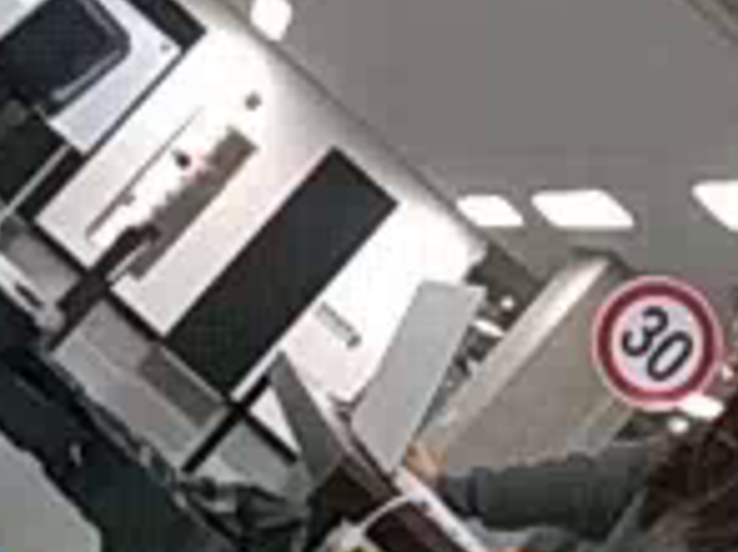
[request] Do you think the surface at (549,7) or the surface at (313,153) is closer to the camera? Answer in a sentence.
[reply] The closer one is the surface at (549,7).
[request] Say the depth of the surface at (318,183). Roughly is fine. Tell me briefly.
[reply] 22 ft or so.
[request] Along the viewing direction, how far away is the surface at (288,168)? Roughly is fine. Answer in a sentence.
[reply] I'd estimate 22 ft.
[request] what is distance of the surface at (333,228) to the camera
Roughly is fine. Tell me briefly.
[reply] Roughly 22 ft from the viewpoint.
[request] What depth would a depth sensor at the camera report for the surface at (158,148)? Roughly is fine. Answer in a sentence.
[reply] It's roughly 21 ft from the lens.
